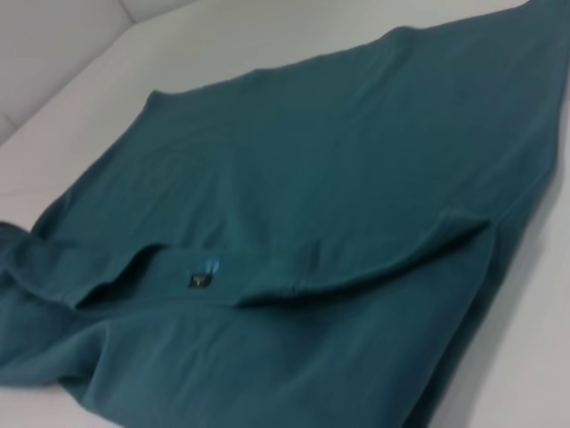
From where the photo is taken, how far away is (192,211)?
19.18 inches

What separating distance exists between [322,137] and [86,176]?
32.7 cm

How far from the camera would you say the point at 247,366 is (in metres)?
0.303

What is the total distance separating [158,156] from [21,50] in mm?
589

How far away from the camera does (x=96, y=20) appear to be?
3.817 feet

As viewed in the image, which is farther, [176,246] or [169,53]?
[169,53]

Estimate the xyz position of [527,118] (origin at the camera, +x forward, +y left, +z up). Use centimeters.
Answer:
(38.2, -16.6, 6.9)

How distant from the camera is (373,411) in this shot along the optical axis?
257 mm

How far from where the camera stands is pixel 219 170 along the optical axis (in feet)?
1.721

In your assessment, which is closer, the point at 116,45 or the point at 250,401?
the point at 250,401

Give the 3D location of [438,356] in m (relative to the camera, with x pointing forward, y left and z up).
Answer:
(0.267, -0.073, -0.069)

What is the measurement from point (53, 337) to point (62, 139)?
0.482 metres

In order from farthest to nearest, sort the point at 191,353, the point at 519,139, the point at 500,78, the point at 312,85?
the point at 312,85
the point at 500,78
the point at 519,139
the point at 191,353

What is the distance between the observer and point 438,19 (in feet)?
1.877

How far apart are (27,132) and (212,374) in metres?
0.798

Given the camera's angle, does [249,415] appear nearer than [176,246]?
Yes

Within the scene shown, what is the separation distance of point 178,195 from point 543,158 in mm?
323

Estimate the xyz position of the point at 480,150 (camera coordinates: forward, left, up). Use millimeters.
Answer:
(377, -132, 46)

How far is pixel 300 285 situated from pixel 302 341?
3.7cm

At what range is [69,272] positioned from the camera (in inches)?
19.26

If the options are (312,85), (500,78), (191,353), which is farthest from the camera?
(312,85)

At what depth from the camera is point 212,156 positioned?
55.6 centimetres

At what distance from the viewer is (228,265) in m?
0.404
